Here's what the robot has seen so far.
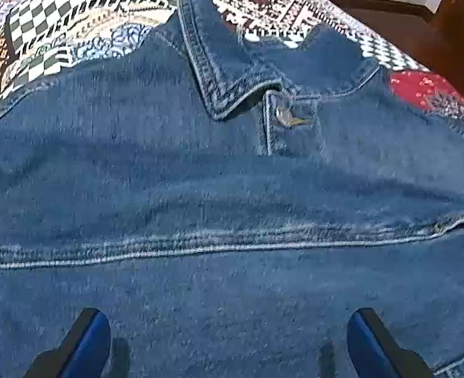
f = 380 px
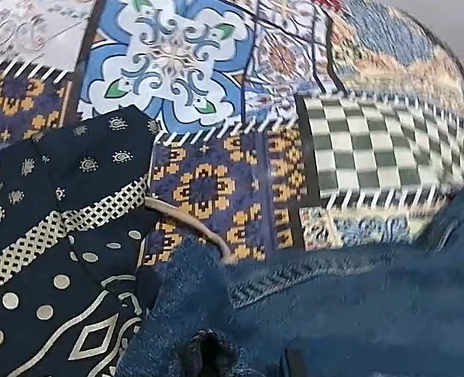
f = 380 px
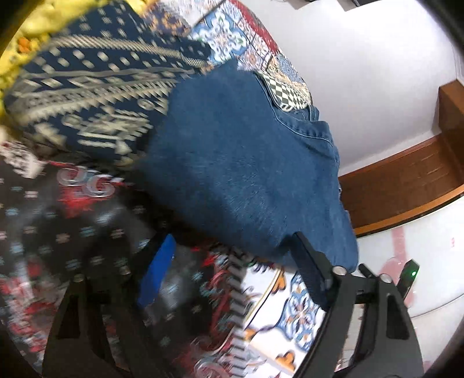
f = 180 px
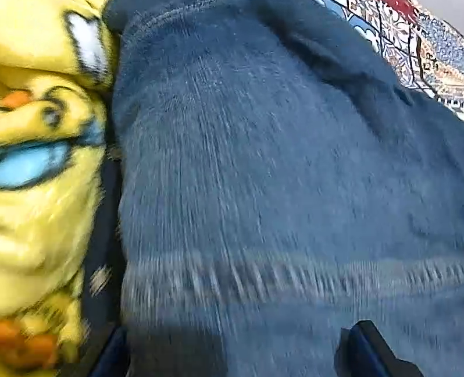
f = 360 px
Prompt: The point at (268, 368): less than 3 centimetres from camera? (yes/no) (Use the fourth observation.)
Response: no

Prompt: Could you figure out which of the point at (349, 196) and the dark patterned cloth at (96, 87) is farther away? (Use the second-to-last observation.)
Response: the point at (349, 196)

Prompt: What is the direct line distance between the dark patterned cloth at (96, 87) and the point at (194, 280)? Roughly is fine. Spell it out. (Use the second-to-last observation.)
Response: sixteen centimetres

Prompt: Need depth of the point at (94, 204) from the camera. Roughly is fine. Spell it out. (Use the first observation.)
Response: nineteen centimetres

